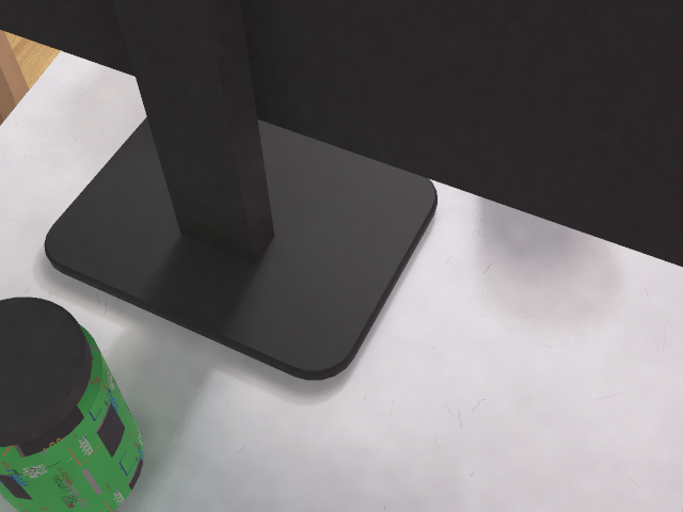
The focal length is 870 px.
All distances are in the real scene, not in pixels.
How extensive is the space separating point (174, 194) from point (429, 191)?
0.545 feet

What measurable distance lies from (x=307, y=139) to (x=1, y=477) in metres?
0.307

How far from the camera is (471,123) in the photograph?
0.398 m

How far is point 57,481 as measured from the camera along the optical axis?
401mm

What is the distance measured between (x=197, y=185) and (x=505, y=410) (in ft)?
0.709

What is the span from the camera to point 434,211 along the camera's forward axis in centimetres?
56.7

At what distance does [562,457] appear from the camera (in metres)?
0.471

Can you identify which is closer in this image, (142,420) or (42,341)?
(42,341)

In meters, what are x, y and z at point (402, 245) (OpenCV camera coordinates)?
(0.038, -0.006, 0.544)

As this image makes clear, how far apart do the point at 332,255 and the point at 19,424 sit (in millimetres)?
233

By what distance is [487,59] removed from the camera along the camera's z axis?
36.6 centimetres

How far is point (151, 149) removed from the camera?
59.9 centimetres

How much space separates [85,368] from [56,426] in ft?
0.090

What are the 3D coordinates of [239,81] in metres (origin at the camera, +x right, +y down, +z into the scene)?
(-0.051, -0.087, 0.433)

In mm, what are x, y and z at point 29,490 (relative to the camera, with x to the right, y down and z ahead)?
(-146, 109, 402)

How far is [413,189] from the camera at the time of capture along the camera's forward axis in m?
0.571

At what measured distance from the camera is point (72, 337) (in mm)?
386

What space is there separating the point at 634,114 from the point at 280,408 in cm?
25.2

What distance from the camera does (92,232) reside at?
0.558 m
